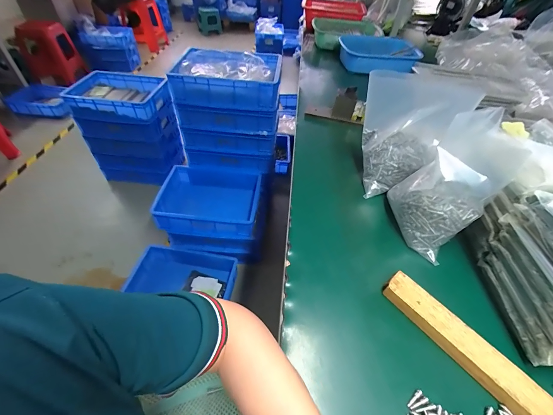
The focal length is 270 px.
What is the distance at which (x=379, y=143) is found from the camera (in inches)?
20.77

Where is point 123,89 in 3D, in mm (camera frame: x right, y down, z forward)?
(-791, -610, 1382)

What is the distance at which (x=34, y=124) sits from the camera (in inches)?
70.32

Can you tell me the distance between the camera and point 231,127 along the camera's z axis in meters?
1.080

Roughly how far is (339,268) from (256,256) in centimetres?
74.1

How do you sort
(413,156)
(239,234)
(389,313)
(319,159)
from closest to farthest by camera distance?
(389,313) < (413,156) < (319,159) < (239,234)

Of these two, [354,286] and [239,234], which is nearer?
[354,286]

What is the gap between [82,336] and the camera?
0.569 feet

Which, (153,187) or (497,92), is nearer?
(497,92)

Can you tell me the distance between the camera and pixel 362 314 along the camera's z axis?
14.90 inches

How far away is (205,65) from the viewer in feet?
3.523

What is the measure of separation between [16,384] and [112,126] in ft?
4.638

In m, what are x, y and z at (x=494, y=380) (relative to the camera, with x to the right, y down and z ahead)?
(0.256, 0.203, 0.314)

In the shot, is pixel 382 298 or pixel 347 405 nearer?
pixel 347 405

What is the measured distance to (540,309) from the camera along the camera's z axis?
0.338m

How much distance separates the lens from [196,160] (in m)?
1.202

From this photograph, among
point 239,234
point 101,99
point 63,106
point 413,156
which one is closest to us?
point 413,156

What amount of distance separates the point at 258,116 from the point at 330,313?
844mm

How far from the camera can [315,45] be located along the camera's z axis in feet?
3.550

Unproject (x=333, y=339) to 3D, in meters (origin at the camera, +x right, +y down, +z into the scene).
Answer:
(0.075, 0.174, 0.353)

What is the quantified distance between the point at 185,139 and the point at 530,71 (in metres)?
1.300

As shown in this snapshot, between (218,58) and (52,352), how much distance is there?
1134mm

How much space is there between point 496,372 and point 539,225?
0.186 meters
